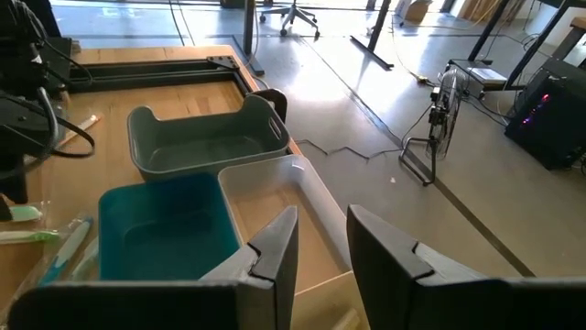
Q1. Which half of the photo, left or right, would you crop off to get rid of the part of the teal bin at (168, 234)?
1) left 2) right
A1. 1) left

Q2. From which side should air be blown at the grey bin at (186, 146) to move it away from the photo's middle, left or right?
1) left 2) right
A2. 2) right

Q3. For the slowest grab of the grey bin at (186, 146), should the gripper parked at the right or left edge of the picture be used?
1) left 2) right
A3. 2) right

